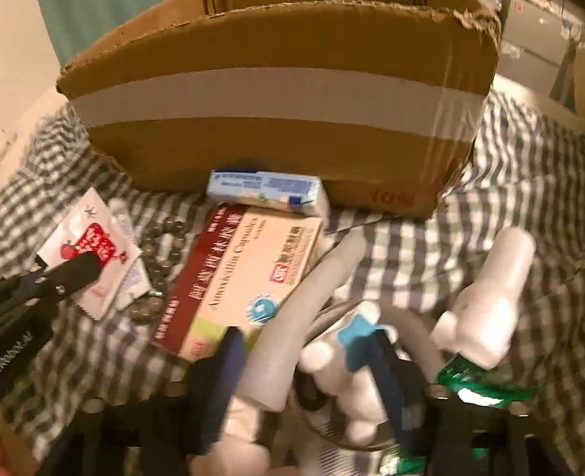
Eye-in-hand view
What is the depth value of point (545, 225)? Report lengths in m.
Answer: 0.191 metres from the camera.
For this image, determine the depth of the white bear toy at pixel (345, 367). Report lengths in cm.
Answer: About 12.0 centimetres.
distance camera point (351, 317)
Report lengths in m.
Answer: 0.132 metres from the camera.
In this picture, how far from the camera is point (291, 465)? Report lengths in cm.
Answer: About 11.9 centimetres from the camera.
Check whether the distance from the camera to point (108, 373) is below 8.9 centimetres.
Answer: Nope
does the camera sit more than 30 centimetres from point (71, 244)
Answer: Nope
